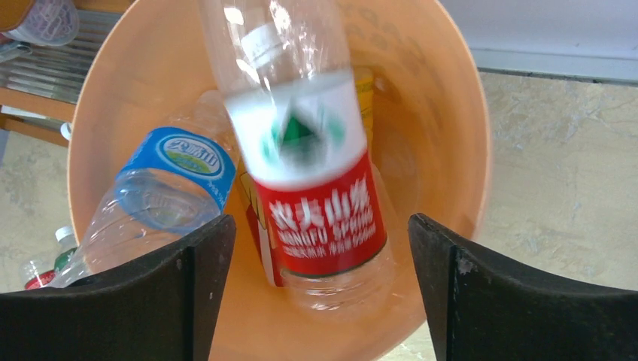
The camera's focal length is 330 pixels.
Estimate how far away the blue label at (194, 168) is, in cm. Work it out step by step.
True size ≈ 6.2 cm
Opposite edges: (136, 150), (233, 180)
Apparent size = √((233 − 136)² + (180 − 150)²) = 102 px
Depth = focal length × true size / apparent size = 330 × 6.2 / 102 = 20.1 cm
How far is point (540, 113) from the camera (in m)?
0.345
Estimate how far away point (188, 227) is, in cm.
17.9
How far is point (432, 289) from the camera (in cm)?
11.8
